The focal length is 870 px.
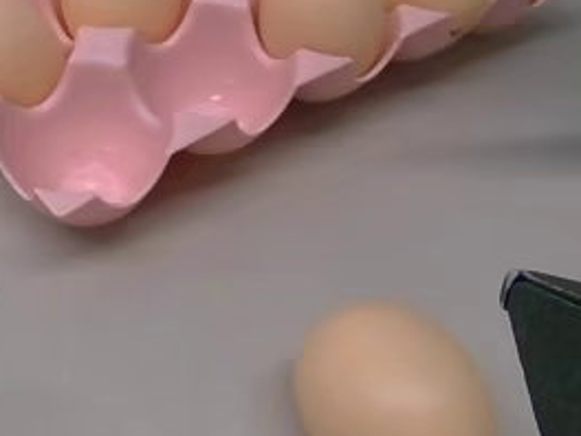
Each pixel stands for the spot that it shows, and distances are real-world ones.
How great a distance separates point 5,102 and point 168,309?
0.240ft

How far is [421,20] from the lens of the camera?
283 mm

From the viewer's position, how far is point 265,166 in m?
0.272

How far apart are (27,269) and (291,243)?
7.4cm

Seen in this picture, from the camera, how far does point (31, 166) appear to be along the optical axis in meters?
0.235

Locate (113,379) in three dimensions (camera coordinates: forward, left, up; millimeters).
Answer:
(205, 43, -39)

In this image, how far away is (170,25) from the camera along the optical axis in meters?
0.270

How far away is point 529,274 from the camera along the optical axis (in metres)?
0.106

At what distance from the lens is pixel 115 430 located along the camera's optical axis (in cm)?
19.5

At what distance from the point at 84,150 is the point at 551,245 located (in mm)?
138

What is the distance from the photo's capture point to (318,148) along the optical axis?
282 millimetres

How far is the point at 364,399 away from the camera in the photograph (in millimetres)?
184

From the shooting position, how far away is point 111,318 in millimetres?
219

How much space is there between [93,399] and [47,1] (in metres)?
0.132

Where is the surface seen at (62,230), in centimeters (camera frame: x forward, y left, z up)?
(24.0, 6.5, -0.3)

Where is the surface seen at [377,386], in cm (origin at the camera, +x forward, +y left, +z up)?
(18.5, -1.8, -3.6)

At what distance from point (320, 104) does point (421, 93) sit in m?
0.038
